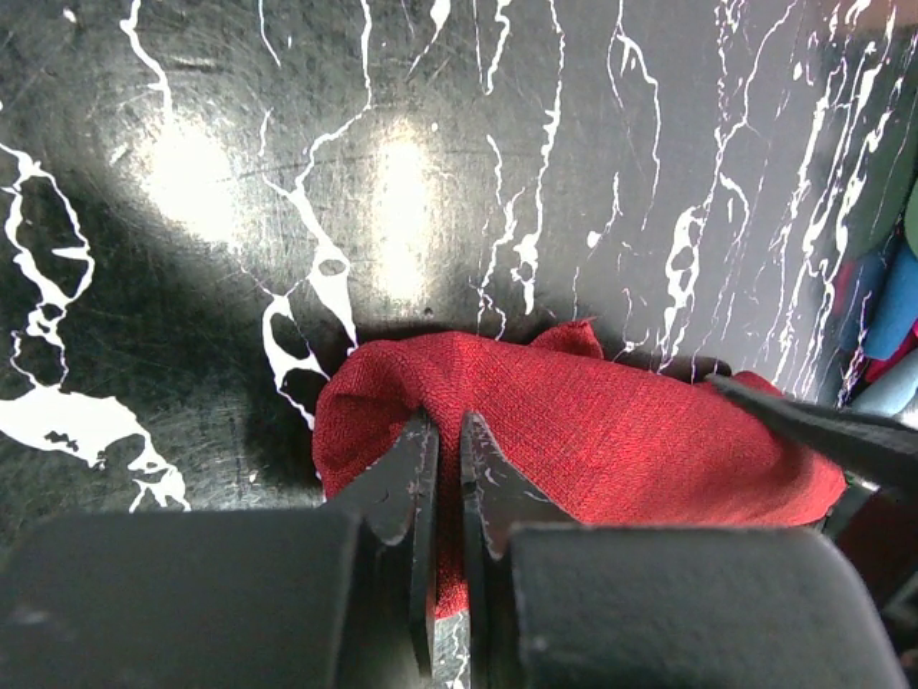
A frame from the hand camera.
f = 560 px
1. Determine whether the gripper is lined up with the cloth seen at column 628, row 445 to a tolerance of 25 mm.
No.
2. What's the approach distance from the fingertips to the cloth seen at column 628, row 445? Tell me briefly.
10 mm from the fingertips.
